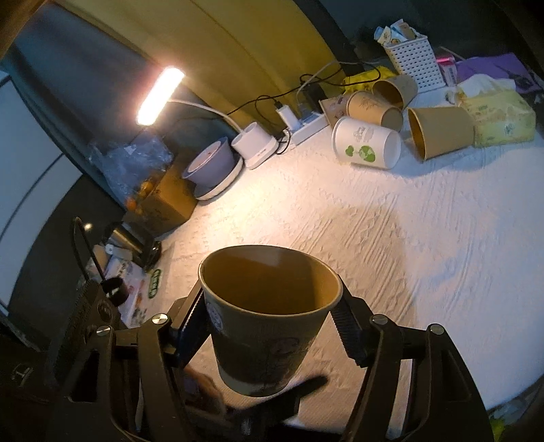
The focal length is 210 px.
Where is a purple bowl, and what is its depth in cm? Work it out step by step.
Location: (211, 167)
Endpoints: (194, 183), (230, 147)
Apparent span = √((230 - 194)² + (183 - 147)²) = 51 px
True span ≈ 13.2 cm
Depth = focal length · true span / apparent span = 210 · 13.2 / 51 = 54.4 cm
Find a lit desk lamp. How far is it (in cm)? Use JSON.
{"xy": [160, 95], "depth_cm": 32.0}
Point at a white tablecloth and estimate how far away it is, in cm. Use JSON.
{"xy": [425, 245], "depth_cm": 16.1}
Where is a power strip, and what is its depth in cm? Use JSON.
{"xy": [306, 128], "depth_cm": 43.3}
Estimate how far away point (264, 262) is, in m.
0.124
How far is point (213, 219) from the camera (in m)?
0.470
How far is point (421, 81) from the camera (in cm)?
26.3
